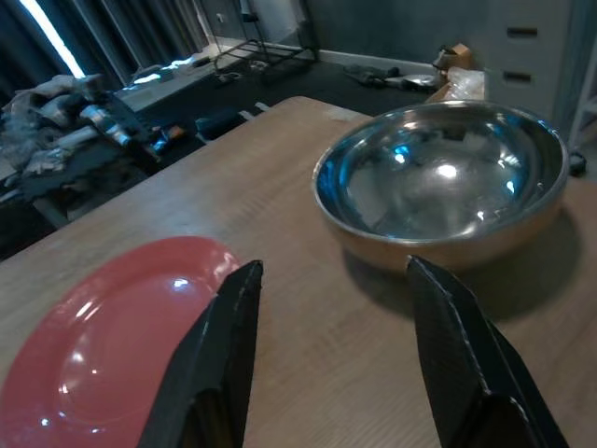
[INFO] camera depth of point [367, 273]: 29 centimeters.
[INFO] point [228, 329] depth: 8 centimeters.
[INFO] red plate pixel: [113, 346]
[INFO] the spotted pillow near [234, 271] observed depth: Not in view.
